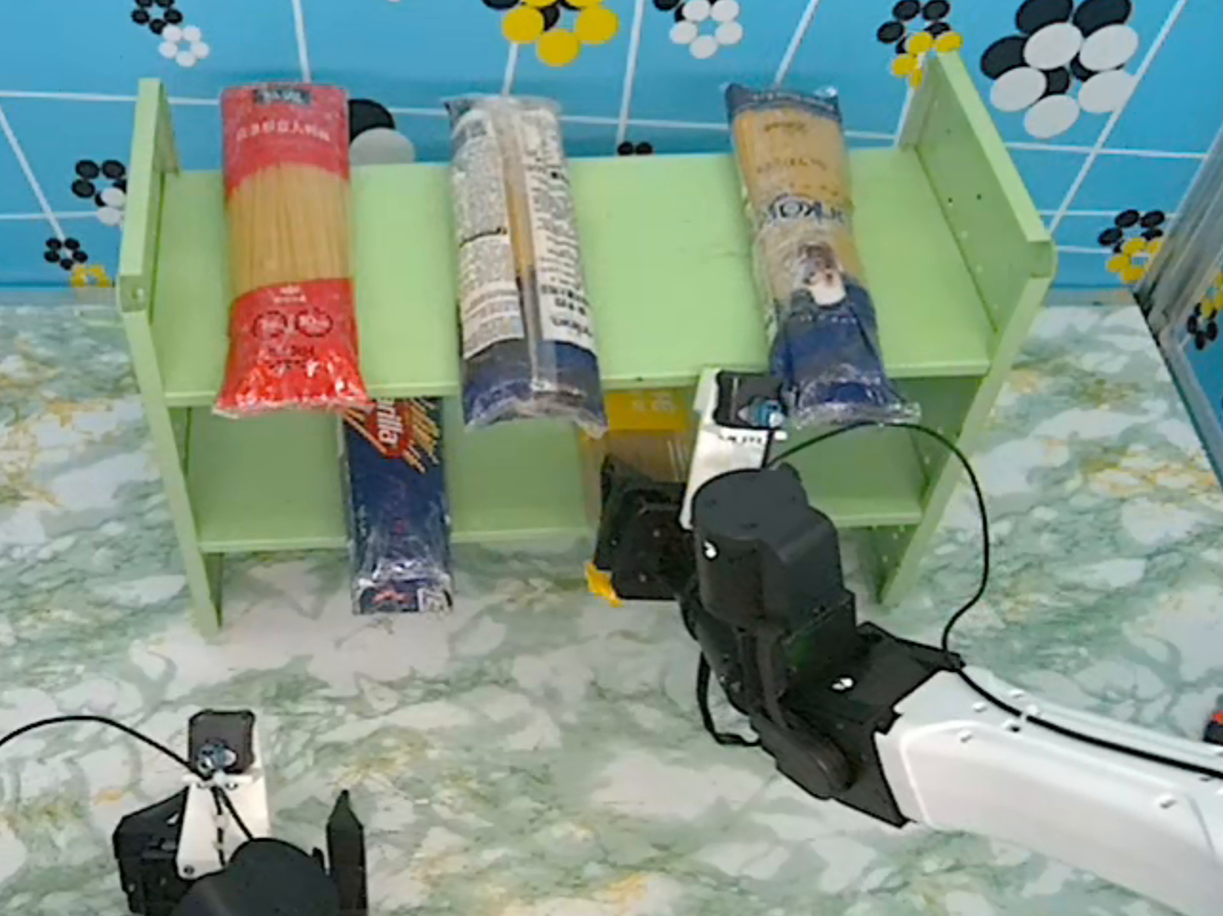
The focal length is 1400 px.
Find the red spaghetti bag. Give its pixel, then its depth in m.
(290, 320), 0.777 m
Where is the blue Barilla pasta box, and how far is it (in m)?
(399, 511), 0.880 m
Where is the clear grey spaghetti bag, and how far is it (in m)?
(526, 330), 0.785 m
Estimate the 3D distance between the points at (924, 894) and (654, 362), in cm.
39.1
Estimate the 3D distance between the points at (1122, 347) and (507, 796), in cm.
67.1
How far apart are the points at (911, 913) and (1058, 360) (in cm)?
51.9
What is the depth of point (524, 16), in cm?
106.0
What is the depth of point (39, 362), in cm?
117.7
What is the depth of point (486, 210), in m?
0.847
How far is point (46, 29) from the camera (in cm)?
106.7
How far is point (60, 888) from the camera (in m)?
0.900
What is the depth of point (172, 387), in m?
0.799
